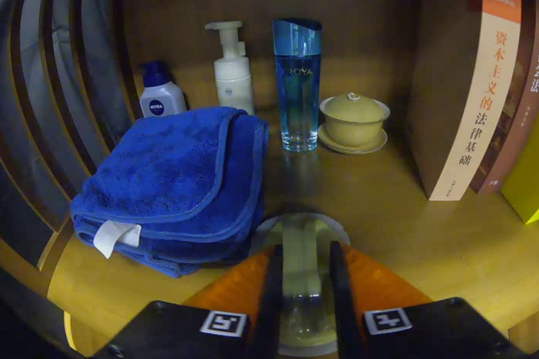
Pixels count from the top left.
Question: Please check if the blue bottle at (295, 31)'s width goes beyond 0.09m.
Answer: No.

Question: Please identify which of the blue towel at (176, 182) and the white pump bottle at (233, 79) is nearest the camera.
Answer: The blue towel.

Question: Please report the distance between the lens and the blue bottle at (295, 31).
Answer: 23cm.

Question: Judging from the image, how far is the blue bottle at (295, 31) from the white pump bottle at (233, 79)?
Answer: 11cm.

